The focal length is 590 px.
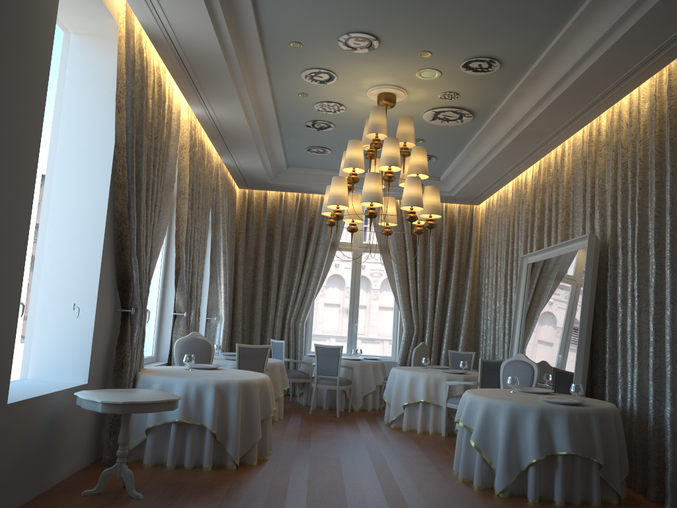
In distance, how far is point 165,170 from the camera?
6841 mm

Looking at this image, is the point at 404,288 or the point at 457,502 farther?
the point at 404,288

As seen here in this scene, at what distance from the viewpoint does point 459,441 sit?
6.01 metres

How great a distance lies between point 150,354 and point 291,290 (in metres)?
4.14

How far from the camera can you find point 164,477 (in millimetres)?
5182

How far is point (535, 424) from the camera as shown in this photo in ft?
17.2

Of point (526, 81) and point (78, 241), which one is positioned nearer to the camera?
point (78, 241)

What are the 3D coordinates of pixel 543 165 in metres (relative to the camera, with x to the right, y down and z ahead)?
(3.12, -1.36, 8.94)

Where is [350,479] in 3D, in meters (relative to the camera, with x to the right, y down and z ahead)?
(0.11, 2.12, 5.52)

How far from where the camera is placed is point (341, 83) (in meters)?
7.08

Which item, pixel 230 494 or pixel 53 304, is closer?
pixel 230 494

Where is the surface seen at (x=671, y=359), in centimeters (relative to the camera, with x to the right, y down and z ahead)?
(304, 96, 535)

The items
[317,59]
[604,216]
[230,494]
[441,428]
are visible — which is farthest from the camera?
[441,428]

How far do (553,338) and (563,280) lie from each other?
74cm

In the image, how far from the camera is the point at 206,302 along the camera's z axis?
10.6 m

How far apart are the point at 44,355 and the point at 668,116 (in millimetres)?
6246

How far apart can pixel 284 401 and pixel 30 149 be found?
296 inches

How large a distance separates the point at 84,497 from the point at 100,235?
7.43 ft

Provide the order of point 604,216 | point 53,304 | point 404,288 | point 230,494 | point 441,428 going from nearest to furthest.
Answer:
point 230,494 → point 53,304 → point 604,216 → point 441,428 → point 404,288

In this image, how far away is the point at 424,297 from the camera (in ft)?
39.2

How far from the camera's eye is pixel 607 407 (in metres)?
5.49

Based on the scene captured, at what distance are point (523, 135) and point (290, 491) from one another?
17.5 feet

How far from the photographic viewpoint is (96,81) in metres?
5.61
